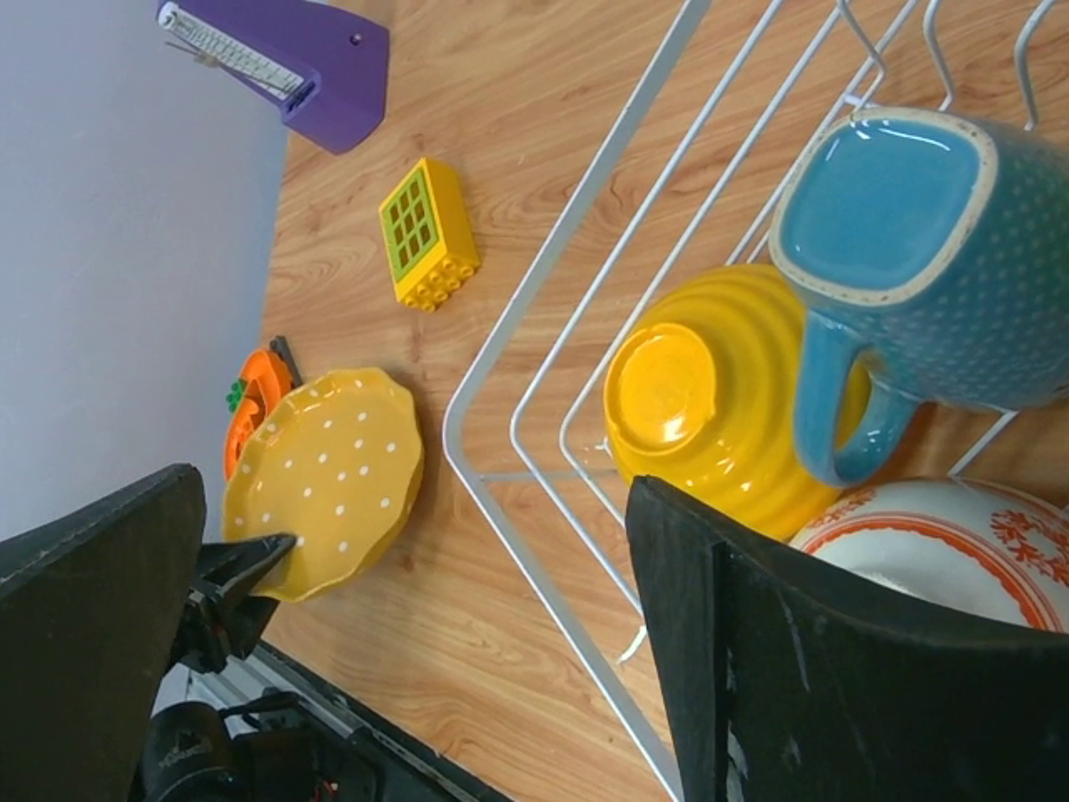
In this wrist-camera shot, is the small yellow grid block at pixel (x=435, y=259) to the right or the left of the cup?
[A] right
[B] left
B
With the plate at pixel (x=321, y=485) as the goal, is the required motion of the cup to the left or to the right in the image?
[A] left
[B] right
A
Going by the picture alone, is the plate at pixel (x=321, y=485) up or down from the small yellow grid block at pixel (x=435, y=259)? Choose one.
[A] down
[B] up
A
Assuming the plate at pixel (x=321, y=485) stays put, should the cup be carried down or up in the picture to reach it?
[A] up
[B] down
B
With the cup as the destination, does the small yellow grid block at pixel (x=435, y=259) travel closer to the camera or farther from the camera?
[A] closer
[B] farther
A
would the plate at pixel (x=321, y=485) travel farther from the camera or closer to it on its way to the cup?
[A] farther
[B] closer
B
